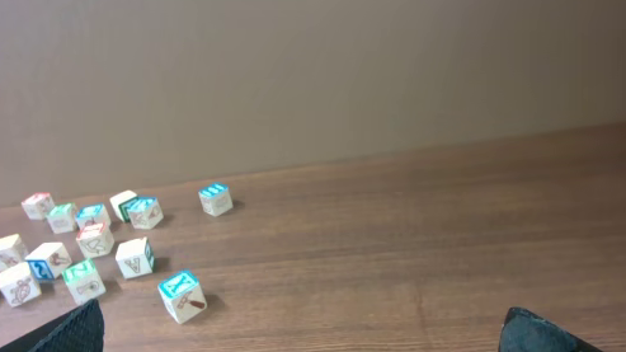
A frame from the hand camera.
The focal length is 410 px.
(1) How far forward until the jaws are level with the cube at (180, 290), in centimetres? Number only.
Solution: 21.4
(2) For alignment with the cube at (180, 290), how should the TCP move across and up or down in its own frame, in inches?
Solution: 4.2 left and 6.7 down
